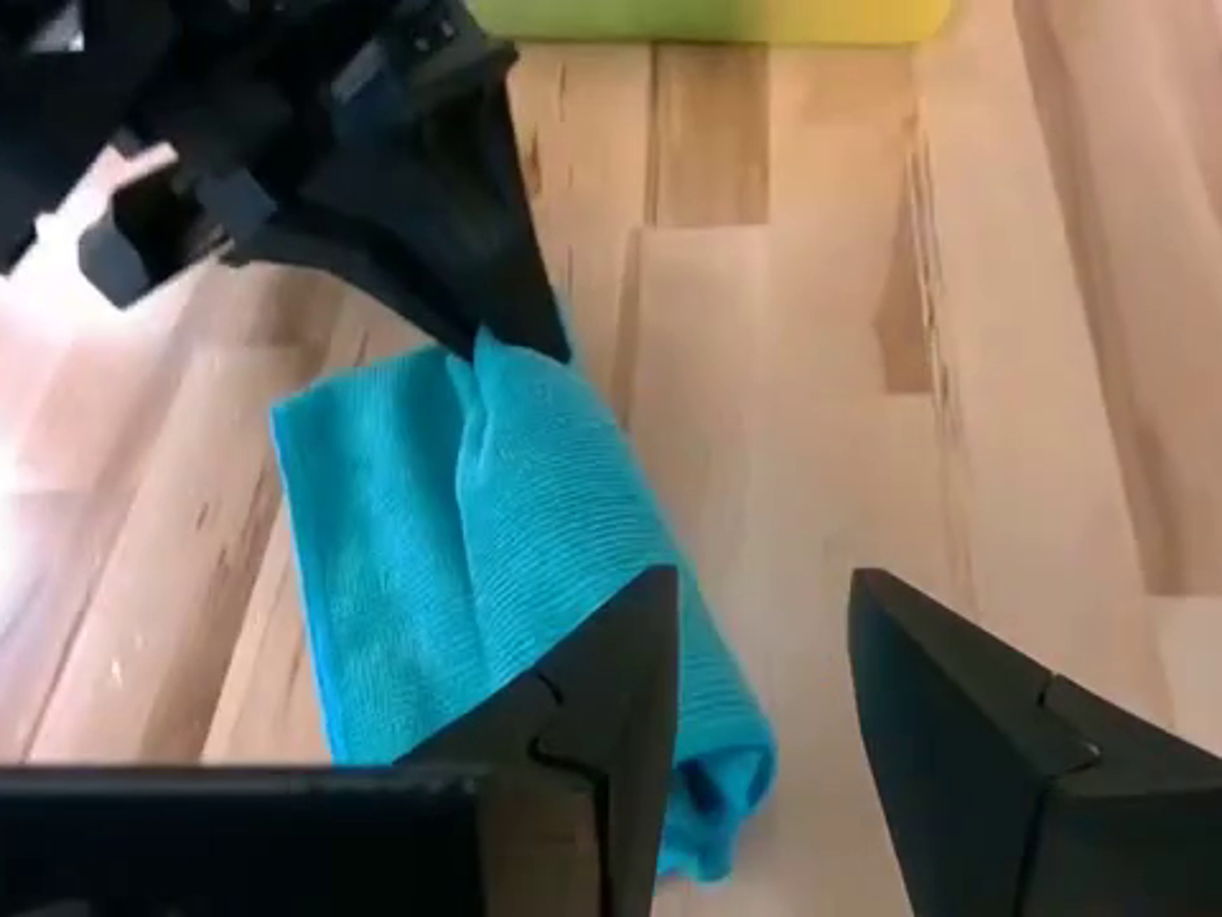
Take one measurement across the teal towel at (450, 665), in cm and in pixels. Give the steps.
True span ≈ 9.0 cm
Opposite edges: (326, 729), (676, 552)
Span in pixels = √((676 - 326)² + (729 - 552)²) = 392 px
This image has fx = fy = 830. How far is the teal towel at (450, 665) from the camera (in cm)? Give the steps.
Distance from the camera = focal length × true span / span in pixels = 830 × 9.0 / 392 = 19.1 cm
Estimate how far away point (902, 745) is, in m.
0.09
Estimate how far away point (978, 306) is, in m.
0.23
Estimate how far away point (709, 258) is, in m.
0.25
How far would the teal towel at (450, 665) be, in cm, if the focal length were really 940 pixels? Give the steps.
Distance from the camera = focal length × true span / span in pixels = 940 × 9.0 / 392 = 21.6 cm
